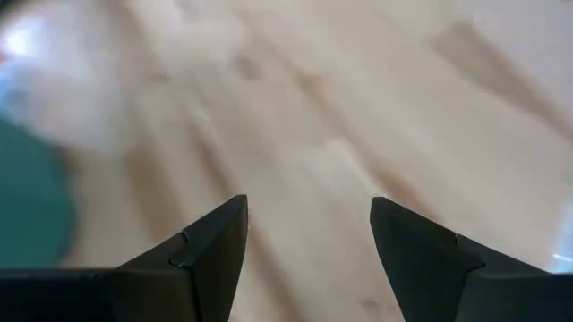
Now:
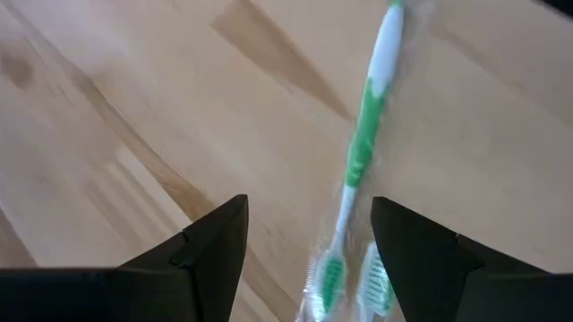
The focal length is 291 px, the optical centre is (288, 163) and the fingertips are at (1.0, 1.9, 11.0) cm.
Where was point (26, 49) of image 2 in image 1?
[256, 52]
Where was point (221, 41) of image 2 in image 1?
[436, 58]
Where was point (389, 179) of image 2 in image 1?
out of view
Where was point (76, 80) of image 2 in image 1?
[297, 78]
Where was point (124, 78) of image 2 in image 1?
[340, 80]
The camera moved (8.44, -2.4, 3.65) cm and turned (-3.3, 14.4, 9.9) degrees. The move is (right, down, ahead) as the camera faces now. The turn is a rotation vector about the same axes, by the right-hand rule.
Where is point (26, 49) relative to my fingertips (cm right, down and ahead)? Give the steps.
Match in image 1: (256, 52)
Lens distortion: small
With the camera's turn undone = (256, 52) rotated by (3.3, -14.4, -9.9) degrees = (154, 38)
Shift in x = 154 - 26 = 128 px
Pixels from centre = 154 - 288 = -134 px
Depth = (focal length * move right - pixels from centre * move ahead) / shift = (291 * 8.44 - (-134) * 3.65) / 128 = (2456.04 - (-489.1)) / 128 = 2945.14 / 128 = 23.0 cm
Right of the camera: about -21.0 cm
Down from the camera: about -9.1 cm
Offset = (right, down, depth) - fingertips = (-21.0, -9.1, 23.0) - (1.0, 1.9, 11.0) = (-22.0, -11.0, 12.0) cm
Between the fingers? no
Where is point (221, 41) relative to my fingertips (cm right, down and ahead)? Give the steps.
Match in image 1: (436, 58)
Lens distortion: small
With the camera's turn undone = (436, 58) rotated by (3.3, -14.4, -9.9) degrees = (336, 31)
Shift in x = 336 - 221 = 115 px
Pixels from centre = 336 - 288 = 48 px
Depth = (focal length * move right - pixels from centre * move ahead) / shift = (291 * 8.44 - 48 * 3.65) / 115 = (2456.04 - 175.2) / 115 = 2280.84 / 115 = 19.8 cm
Right of the camera = (x - centre x) * depth / focal length = (221 - 288) * 19.8 / 291 = -4.6 cm
Down from the camera = (y - centre y) * depth / focal length = (41 - 163) * 19.8 / 291 = -8.3 cm
Offset = (right, down, depth) - fingertips = (-4.6, -8.3, 19.8) - (1.0, 1.9, 11.0) = (-5.6, -10.2, 8.8) cm
Between the fingers? no
